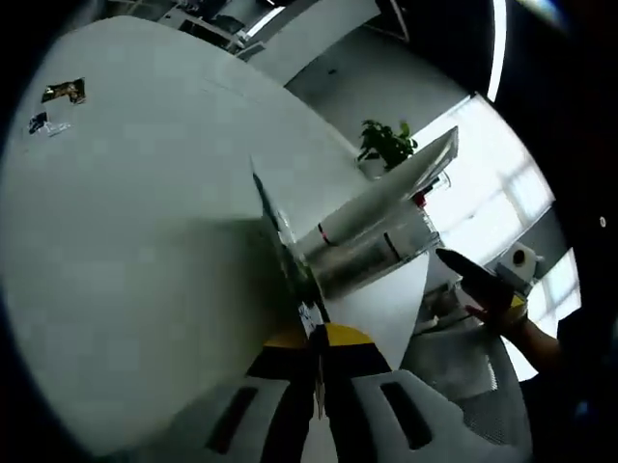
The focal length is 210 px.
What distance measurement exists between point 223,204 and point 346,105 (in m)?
3.166

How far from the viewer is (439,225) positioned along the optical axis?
2116mm

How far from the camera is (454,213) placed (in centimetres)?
201.3

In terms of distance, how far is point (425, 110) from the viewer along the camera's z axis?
2.081m

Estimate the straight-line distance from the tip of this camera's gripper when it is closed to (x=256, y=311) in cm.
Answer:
3.7

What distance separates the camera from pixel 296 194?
276 millimetres

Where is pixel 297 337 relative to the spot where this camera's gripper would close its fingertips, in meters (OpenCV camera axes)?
(-0.005, 0.003, -0.030)

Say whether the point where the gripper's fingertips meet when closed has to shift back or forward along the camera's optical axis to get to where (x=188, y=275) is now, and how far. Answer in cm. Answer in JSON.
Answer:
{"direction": "back", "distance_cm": 1.8}

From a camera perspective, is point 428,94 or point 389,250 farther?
point 428,94

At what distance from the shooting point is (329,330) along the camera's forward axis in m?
0.096

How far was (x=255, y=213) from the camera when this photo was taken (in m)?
0.188

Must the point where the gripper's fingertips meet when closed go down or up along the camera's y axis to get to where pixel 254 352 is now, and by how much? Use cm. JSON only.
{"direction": "down", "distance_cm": 2.6}

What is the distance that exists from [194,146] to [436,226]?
8.368 ft

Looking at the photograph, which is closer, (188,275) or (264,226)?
(188,275)

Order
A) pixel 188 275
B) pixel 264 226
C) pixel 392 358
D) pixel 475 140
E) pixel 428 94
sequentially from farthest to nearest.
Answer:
pixel 428 94, pixel 475 140, pixel 392 358, pixel 264 226, pixel 188 275

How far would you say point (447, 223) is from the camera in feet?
6.762

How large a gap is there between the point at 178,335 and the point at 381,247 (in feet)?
0.528

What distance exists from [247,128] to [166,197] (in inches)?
8.22

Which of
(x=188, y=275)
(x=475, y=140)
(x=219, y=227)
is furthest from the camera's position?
(x=475, y=140)

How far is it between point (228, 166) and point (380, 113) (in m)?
2.906

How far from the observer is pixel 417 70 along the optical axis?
203.7cm

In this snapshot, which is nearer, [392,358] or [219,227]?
[219,227]

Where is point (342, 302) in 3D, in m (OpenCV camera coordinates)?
(0.032, 0.077, 0.212)

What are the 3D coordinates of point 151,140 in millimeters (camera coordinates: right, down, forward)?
(-144, -81, 126)

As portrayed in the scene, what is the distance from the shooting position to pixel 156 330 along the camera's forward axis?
73 mm

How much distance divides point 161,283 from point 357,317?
0.199 meters

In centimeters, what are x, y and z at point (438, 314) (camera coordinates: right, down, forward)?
(137.8, 91.4, 179.3)
